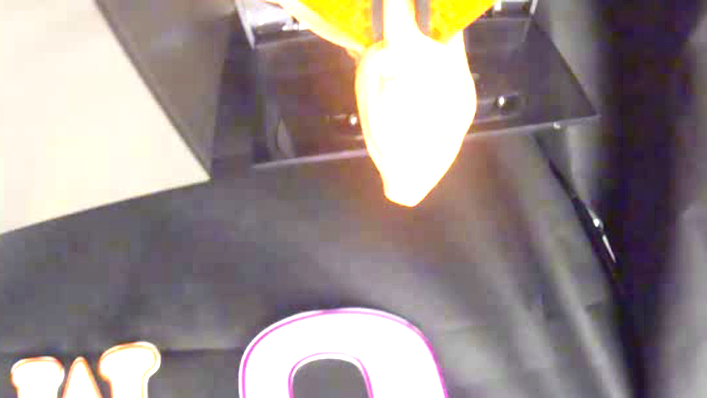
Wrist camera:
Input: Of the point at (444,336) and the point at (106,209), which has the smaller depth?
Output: point at (444,336)
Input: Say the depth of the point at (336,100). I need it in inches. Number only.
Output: 16.1
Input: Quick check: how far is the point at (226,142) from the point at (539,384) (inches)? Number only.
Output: 24.5
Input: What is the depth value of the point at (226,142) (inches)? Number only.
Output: 26.6
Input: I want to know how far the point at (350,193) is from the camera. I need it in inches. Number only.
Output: 25.2
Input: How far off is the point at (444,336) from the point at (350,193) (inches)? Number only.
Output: 10.7
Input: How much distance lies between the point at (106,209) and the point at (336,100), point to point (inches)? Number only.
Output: 18.0
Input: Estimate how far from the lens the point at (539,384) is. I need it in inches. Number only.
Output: 18.8
